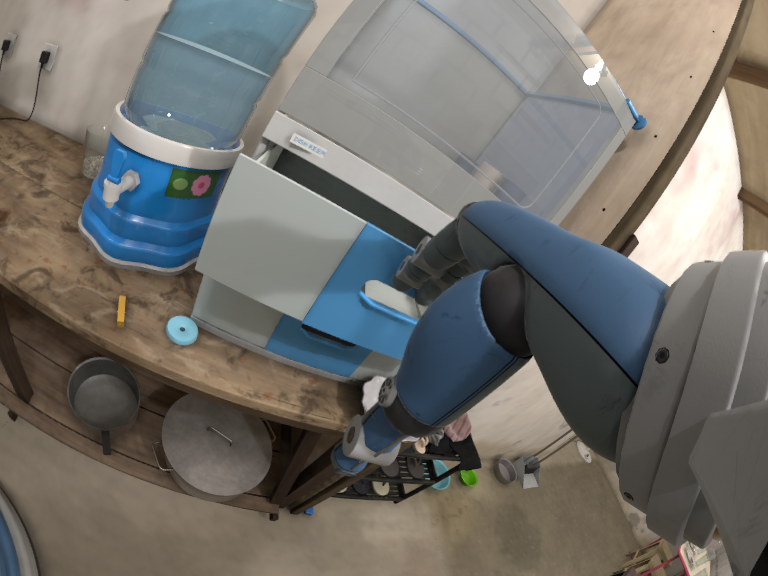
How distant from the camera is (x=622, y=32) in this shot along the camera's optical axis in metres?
0.448

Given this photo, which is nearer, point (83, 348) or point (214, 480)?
point (214, 480)

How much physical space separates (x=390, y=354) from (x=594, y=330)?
0.353 meters

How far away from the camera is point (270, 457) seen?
0.805m

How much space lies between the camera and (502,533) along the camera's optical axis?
4.407 ft

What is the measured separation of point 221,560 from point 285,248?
3.549 feet

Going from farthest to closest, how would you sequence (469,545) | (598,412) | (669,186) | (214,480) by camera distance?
(469,545) > (669,186) > (214,480) > (598,412)

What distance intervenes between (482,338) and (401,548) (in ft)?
4.775

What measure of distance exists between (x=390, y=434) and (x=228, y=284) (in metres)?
0.254

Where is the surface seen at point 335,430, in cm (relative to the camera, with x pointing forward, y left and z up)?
(56.1, 9.5, -28.0)

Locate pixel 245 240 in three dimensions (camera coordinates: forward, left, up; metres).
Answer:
(0.294, 0.142, 0.049)

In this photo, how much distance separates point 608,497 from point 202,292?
4.101 m

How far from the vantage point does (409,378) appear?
5.40 inches

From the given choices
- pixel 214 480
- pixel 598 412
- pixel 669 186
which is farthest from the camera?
pixel 669 186

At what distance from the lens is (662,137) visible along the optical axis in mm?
345

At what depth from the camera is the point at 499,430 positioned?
158.4cm

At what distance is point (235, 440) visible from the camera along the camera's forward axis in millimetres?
763

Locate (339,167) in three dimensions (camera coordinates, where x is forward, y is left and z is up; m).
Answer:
(0.361, 0.055, 0.149)

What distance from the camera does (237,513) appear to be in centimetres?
81.3

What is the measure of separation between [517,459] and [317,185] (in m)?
2.406

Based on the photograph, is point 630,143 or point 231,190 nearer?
point 231,190

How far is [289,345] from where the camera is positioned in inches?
20.19
